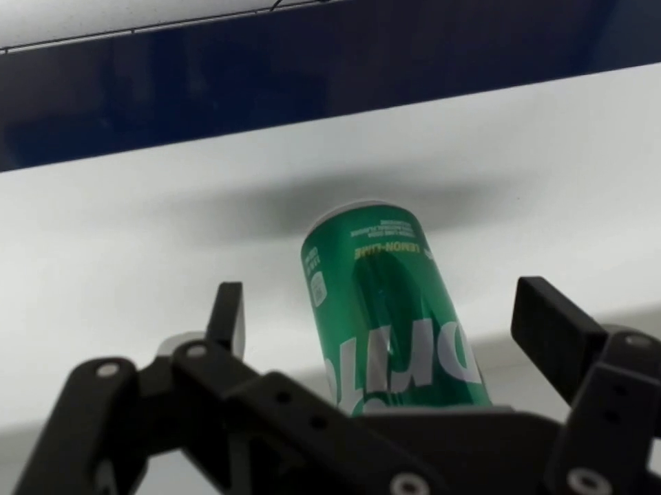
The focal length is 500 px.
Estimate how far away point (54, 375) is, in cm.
30.6
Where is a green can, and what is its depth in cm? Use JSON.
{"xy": [397, 353], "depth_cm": 17.5}
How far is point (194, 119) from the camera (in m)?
0.183
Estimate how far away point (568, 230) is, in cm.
26.9
